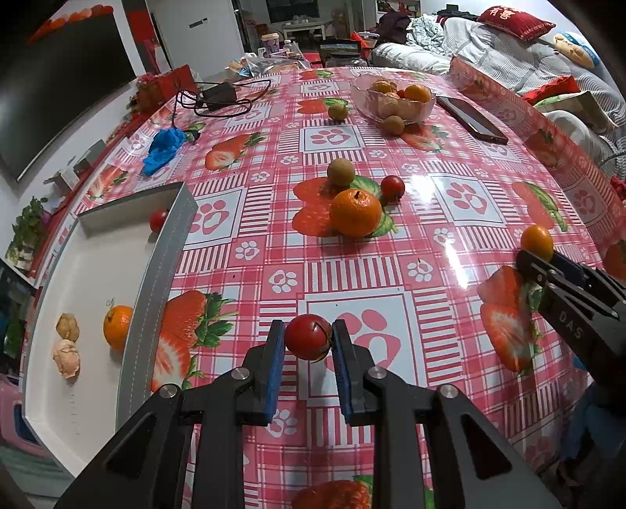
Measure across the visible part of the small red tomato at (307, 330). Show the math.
Real size: about 2.3 cm
Endpoints: (306, 360), (309, 313)
Size in the image = sqrt((309 - 306)^2 + (360 - 313)^2) = 47 px
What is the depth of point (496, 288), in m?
0.140
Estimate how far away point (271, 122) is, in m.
0.306
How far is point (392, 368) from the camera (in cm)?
12.6
